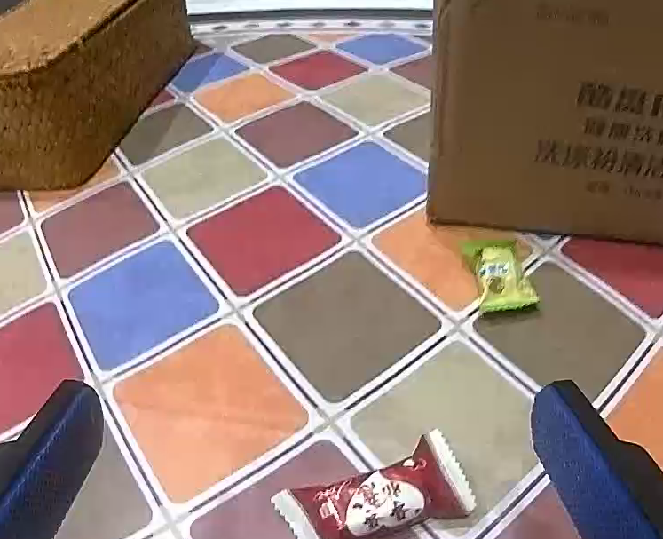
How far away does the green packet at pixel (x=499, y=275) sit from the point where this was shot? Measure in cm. Roughly 25.0 cm.
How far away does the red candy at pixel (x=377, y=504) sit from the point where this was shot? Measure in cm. Roughly 17.1 cm.
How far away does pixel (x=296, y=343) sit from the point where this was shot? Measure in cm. Roughly 24.4 cm.
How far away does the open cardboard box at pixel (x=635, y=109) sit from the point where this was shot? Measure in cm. Roughly 21.6 cm.
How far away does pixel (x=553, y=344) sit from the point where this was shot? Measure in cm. Roughly 23.3 cm.
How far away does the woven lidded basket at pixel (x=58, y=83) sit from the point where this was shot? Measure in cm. Roughly 29.7 cm.
